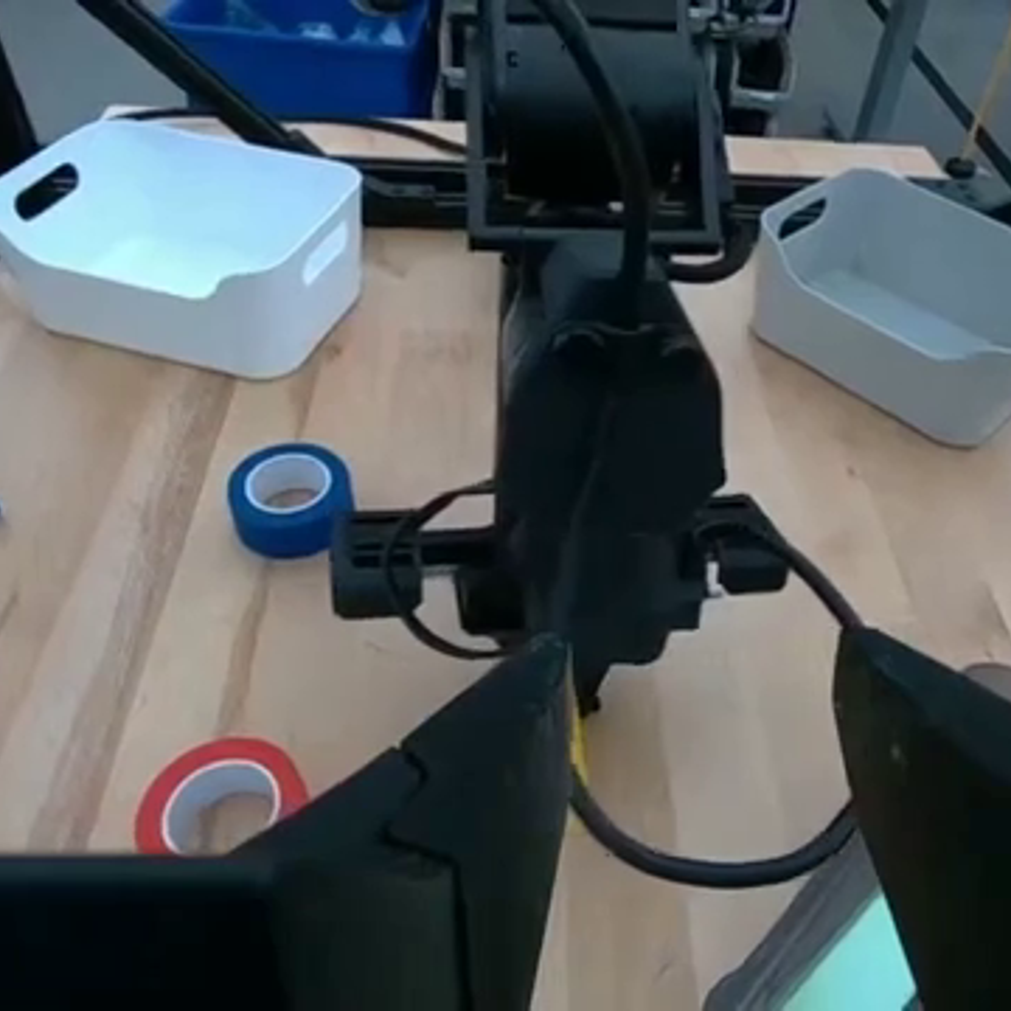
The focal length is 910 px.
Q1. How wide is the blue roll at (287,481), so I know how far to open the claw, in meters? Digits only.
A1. 0.060

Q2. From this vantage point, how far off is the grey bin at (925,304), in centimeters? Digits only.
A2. 65.4

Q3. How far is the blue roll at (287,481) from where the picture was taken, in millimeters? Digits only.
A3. 477

